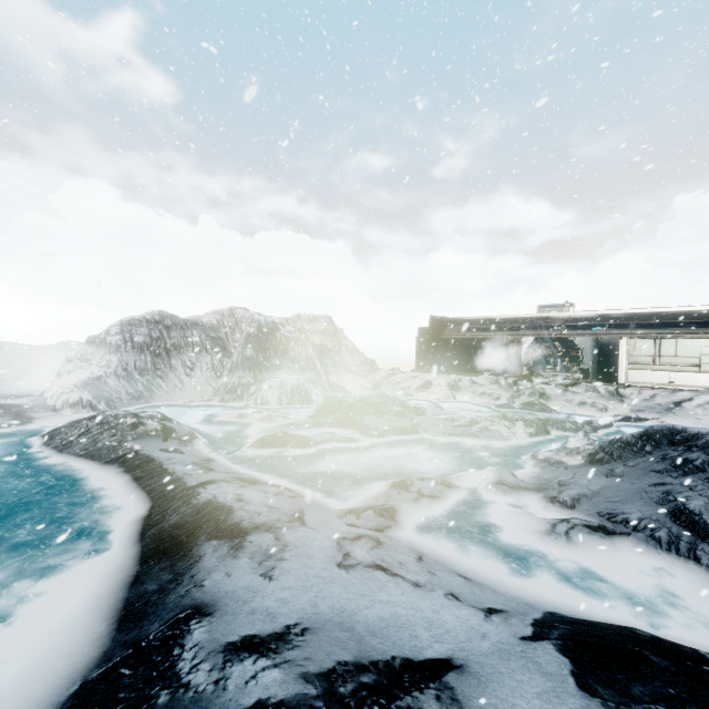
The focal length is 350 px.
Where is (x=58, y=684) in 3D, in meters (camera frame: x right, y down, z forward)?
(-2.78, 3.09, 3.33)

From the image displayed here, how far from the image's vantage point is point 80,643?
12.5ft

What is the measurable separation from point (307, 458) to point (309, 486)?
215 centimetres

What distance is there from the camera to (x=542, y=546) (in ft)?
19.2

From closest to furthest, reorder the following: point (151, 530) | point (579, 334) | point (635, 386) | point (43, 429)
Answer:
point (151, 530) → point (43, 429) → point (635, 386) → point (579, 334)

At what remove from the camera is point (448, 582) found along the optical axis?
4.52 metres

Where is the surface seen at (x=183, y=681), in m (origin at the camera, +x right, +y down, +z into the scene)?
(-1.42, 2.71, 2.94)

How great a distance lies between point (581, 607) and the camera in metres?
4.52

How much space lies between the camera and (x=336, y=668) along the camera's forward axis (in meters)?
2.96

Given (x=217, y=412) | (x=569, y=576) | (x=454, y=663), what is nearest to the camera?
(x=454, y=663)

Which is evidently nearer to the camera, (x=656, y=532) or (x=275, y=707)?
(x=275, y=707)

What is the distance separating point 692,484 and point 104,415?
49.3 feet

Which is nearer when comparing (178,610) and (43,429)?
(178,610)

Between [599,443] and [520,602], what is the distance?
21.7 feet

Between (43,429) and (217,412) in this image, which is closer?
(43,429)

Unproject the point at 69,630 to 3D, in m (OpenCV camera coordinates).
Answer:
(-3.24, 3.14, 4.02)

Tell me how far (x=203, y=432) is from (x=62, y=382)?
11013 millimetres

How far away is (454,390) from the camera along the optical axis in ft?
71.3

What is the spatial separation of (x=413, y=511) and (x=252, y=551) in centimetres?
328

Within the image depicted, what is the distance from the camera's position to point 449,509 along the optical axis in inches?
285

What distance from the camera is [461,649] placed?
334 centimetres

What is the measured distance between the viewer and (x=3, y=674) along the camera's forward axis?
142 inches

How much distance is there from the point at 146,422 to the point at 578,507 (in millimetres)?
12007
